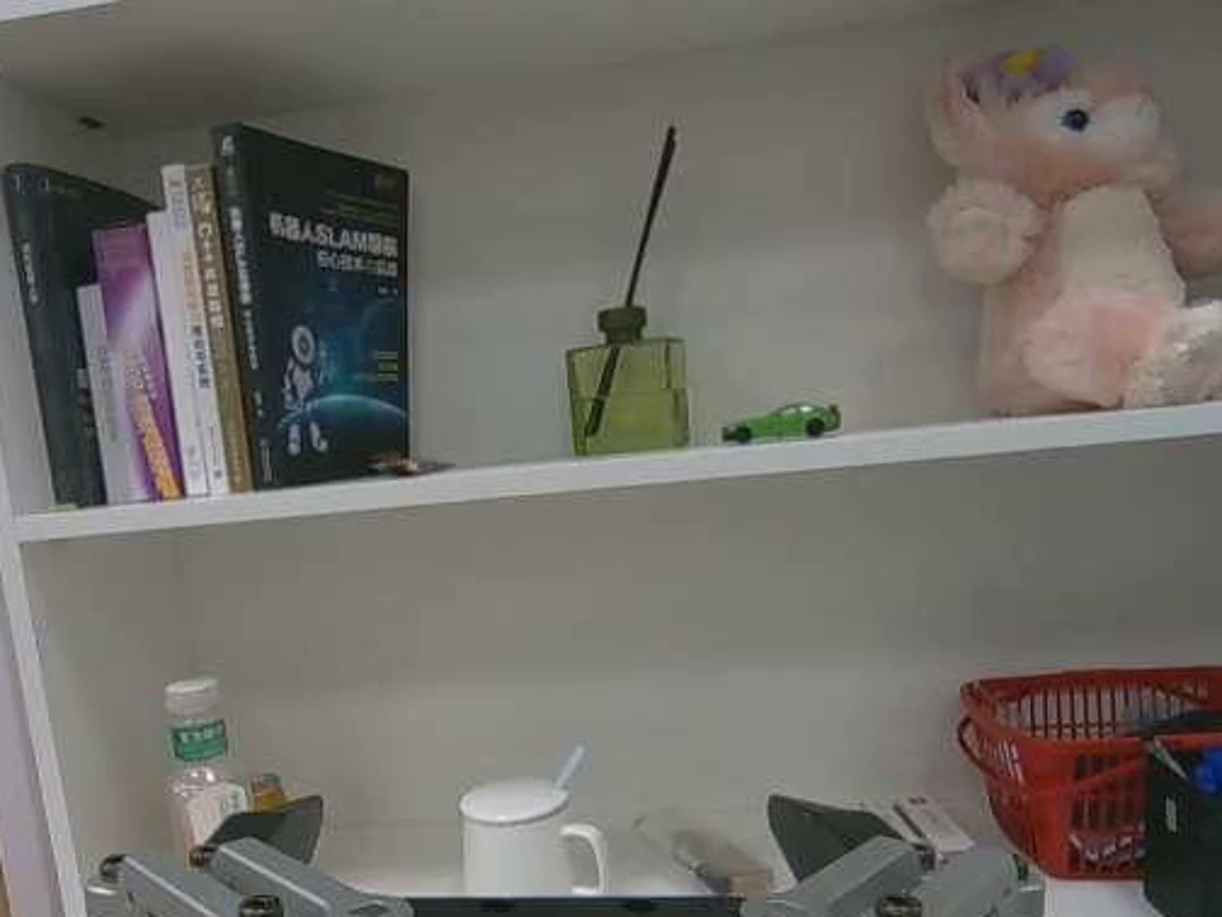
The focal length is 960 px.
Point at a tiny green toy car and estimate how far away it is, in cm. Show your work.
Location: (784, 425)
Edge pixels: (723, 427), (839, 419)
Apparent size = √((839 - 723)² + (427 - 419)²) = 116 px
Physical size ≈ 3.1 cm
Distance = focal length × physical size / apparent size = 960 × 3.1 / 116 = 25.7 cm
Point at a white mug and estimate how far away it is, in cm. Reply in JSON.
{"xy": [520, 838], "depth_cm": 27.0}
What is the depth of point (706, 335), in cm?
32.4
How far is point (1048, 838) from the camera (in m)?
0.276
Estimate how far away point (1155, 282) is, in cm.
25.0
